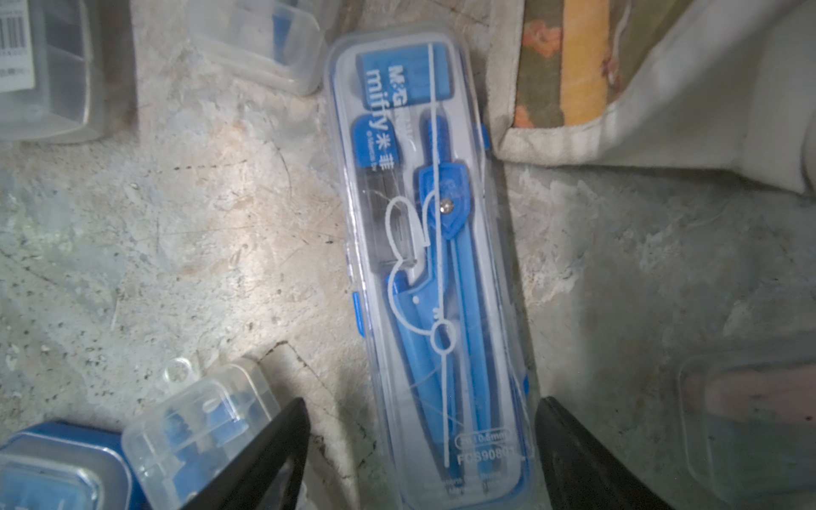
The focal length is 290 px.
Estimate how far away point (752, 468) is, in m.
0.117
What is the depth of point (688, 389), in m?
0.116
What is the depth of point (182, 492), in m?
0.097
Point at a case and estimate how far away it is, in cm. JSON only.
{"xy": [437, 324], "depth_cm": 9.9}
